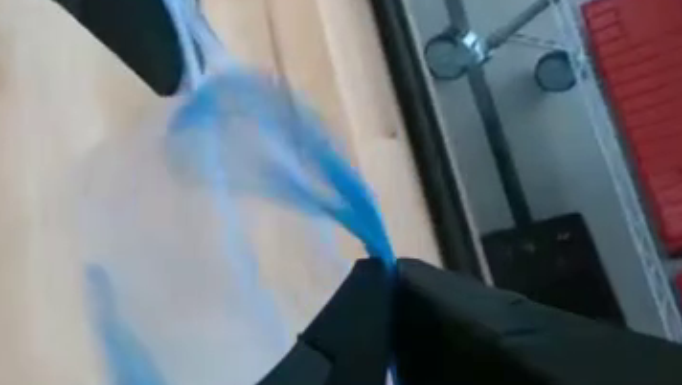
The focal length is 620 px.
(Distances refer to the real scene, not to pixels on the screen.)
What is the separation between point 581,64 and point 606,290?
27.47 inches

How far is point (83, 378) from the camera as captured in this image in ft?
1.018

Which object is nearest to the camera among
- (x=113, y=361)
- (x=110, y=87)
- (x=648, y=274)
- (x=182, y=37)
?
(x=182, y=37)

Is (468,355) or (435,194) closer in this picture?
(468,355)

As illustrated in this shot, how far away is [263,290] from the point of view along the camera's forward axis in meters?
0.378

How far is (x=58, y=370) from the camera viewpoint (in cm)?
30.6

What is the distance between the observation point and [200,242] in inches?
14.48

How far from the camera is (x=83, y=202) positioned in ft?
1.115

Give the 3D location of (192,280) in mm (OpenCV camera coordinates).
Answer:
(-86, 51, 357)

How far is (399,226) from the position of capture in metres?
0.450

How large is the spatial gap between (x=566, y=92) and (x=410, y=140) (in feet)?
5.078

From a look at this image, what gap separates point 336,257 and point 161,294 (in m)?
0.119

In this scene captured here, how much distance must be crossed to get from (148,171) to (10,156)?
74mm

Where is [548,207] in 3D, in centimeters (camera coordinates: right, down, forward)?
(54.6, 3.9, 165.5)

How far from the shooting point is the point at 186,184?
1.233ft

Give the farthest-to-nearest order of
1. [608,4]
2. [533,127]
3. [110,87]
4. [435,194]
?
[533,127] > [608,4] > [435,194] > [110,87]

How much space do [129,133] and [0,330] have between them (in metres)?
0.130

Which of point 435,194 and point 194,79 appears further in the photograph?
point 435,194

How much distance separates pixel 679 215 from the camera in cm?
116.8

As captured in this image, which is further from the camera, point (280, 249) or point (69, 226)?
point (280, 249)

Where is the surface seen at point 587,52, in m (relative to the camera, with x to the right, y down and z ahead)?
(0.514, -0.293, 1.305)

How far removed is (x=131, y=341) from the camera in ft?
1.076

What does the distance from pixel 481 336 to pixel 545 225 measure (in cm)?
73.1
